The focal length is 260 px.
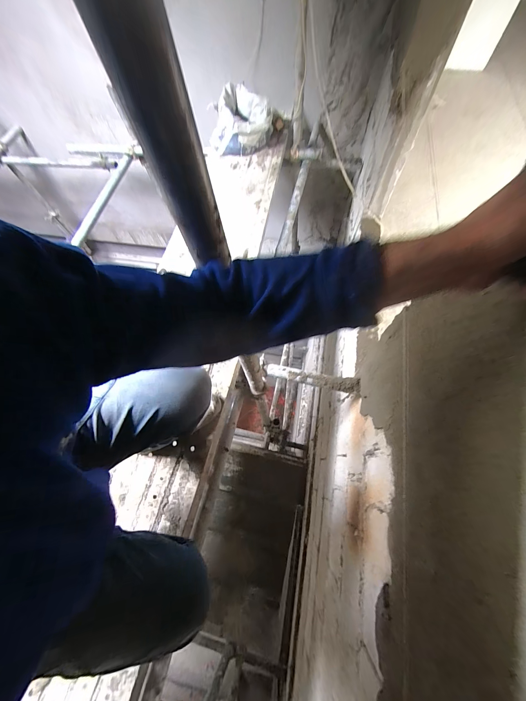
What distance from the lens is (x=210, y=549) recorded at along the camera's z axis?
5.520ft

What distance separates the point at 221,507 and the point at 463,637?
1.761 metres

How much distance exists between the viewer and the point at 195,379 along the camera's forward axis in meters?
0.446

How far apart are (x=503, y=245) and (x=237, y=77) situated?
2544mm

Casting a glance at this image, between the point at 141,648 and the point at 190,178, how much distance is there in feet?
1.844

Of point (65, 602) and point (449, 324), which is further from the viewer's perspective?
point (449, 324)

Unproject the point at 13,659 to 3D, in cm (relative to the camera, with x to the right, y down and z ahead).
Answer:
(-22.6, 28.1, 23.7)

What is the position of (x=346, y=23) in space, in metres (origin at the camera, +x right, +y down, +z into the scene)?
(0.429, -1.691, 1.351)

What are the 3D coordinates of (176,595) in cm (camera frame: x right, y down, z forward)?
(-12.8, 36.2, 38.7)

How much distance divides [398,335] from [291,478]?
1.555 meters

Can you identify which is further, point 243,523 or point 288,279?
point 243,523

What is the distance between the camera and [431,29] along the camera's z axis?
0.850 metres

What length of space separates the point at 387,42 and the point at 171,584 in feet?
7.401

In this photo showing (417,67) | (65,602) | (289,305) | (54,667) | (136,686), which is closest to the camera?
(289,305)

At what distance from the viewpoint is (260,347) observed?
0.892ft

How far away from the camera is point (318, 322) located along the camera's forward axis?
10.31 inches

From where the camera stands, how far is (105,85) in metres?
1.500

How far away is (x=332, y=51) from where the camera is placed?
4.898 ft

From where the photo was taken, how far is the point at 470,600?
11.13 inches

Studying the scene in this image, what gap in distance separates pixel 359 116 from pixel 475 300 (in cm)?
202.4

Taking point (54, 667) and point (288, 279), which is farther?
point (54, 667)

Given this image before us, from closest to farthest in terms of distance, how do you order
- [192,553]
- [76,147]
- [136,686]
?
[192,553]
[136,686]
[76,147]

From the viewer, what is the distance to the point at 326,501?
123.5 centimetres
